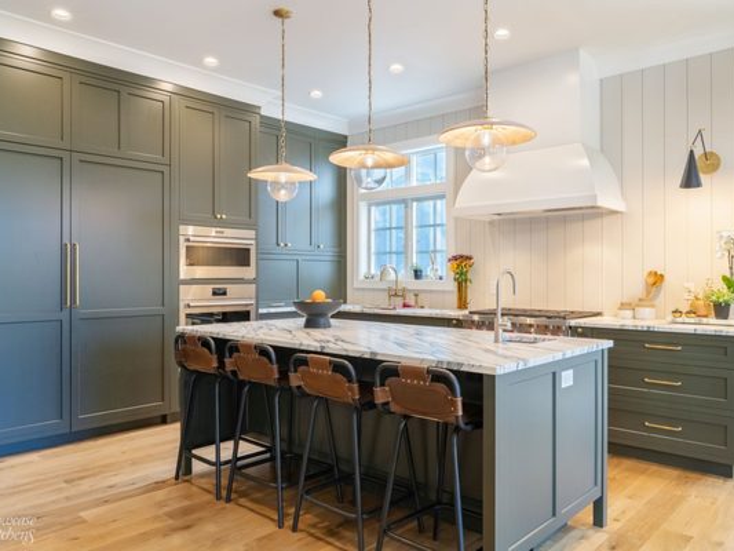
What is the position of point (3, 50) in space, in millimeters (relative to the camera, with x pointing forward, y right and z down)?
(3758, -2433, -1507)

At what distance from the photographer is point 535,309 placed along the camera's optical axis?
477cm

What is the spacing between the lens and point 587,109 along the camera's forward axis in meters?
4.33

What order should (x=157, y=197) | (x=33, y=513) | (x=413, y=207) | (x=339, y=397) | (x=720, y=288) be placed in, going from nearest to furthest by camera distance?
(x=339, y=397) → (x=33, y=513) → (x=720, y=288) → (x=157, y=197) → (x=413, y=207)

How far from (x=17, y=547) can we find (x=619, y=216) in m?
4.38

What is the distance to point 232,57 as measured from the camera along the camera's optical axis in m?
4.47

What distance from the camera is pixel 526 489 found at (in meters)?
2.22

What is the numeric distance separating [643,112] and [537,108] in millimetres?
799

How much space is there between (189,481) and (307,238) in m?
3.15

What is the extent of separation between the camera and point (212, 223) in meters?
4.87

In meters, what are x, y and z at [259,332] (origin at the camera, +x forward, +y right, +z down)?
(3.21, -0.62, 0.33)

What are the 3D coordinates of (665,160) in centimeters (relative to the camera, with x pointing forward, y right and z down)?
(413, 227, -87)

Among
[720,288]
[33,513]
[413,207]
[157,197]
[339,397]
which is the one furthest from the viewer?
[413,207]

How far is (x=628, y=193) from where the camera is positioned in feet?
14.2

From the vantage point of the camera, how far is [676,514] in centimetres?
286

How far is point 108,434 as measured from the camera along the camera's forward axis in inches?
171

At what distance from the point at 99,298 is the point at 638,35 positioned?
4.40 metres

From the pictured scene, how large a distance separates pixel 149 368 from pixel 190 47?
2.53 metres

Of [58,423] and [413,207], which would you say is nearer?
[58,423]

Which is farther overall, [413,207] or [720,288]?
[413,207]

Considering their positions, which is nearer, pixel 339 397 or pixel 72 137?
pixel 339 397

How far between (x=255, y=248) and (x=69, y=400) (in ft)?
6.48

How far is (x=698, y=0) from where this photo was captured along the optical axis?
11.1 feet
